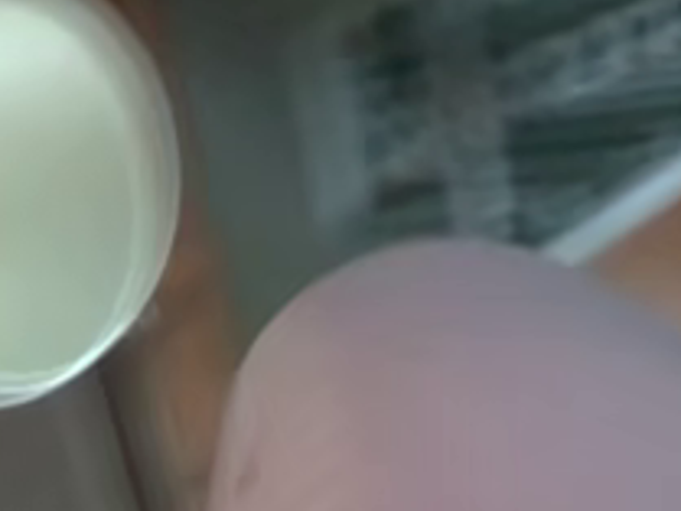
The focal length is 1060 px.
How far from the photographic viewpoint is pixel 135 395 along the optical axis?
0.33 m

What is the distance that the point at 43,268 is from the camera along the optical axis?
216 mm

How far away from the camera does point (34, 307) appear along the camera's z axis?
212 millimetres

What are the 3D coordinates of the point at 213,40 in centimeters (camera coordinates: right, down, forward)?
(-3.9, -6.4, 32.1)

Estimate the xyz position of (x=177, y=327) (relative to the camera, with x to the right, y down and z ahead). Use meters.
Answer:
(-0.054, 0.023, 0.343)

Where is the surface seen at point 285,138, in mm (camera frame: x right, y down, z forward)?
(-18, -34, 318)

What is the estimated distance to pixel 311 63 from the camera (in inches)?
12.09

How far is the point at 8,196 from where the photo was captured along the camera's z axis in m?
0.23

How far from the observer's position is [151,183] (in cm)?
22.0

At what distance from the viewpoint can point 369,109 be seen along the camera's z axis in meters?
0.30

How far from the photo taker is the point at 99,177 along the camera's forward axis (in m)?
0.21

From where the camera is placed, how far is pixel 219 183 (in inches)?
13.29
